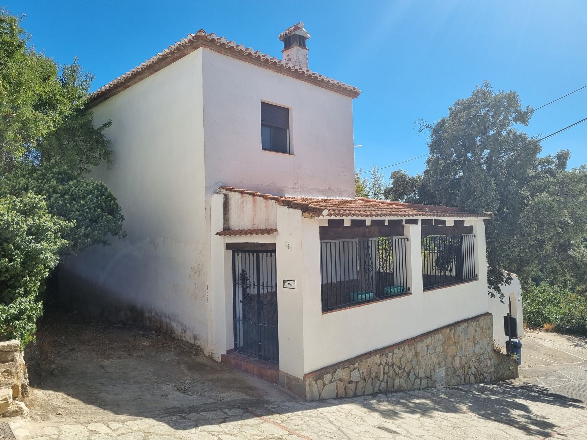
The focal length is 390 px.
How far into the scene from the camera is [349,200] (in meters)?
9.35

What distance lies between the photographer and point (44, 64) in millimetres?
9281

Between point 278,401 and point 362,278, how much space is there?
501 centimetres

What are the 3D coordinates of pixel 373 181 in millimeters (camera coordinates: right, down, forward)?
(5560, -2678, 27484)

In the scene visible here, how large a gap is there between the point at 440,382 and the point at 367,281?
3.69 meters

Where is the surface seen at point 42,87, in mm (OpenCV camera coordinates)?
(-5401, -2860, 8477)

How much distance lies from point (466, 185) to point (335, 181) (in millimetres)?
4205

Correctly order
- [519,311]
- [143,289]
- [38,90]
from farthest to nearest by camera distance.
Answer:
1. [519,311]
2. [143,289]
3. [38,90]

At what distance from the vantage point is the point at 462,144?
12617 millimetres

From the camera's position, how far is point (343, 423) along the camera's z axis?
5543 millimetres

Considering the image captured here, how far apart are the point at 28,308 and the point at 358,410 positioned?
5.02 metres

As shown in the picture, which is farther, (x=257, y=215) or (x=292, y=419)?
(x=257, y=215)

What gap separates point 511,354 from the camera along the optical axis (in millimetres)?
12945

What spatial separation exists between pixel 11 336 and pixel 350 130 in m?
9.20

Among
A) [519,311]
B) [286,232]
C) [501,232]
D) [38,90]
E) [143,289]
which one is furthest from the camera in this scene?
[519,311]

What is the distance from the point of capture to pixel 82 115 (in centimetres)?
1070

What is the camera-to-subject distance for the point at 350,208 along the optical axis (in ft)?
23.3

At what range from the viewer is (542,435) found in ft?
22.0

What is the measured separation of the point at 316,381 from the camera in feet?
20.9

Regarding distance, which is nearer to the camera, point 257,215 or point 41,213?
point 41,213

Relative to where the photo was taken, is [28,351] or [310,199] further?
[310,199]

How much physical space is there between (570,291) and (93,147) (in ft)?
81.4

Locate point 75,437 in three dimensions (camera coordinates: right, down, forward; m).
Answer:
(-2.32, 2.31, 4.20)
